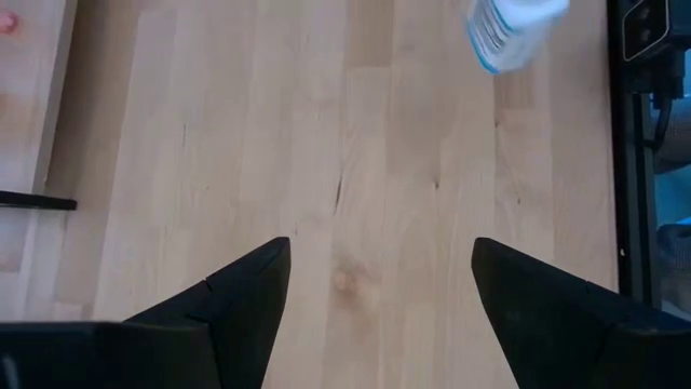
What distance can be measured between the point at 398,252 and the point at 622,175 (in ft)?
0.648

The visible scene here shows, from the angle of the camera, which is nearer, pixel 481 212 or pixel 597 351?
pixel 597 351

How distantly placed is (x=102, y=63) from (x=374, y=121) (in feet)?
1.025

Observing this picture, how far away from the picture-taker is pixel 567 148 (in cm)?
29.8

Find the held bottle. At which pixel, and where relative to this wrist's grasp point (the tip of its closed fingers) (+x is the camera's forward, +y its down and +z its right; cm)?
[507, 26], offset (9.8, -12.2, 8.5)

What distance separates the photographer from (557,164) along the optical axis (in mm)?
297

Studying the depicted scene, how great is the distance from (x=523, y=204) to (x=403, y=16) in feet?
0.687

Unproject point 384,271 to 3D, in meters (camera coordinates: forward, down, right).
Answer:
(0.306, 0.064, 0.032)

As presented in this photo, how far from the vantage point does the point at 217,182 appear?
34.3 centimetres

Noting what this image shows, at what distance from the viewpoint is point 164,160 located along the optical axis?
35.5 cm

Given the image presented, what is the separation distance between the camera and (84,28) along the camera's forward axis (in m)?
0.393

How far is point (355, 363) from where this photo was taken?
299 millimetres

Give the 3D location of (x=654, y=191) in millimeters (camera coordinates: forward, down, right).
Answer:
(284, -5, 252)

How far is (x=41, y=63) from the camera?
340mm

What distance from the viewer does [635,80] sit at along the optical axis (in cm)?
29.0

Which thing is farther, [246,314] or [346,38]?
[346,38]

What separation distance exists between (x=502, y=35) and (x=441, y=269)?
0.183 metres

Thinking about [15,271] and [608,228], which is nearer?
[608,228]
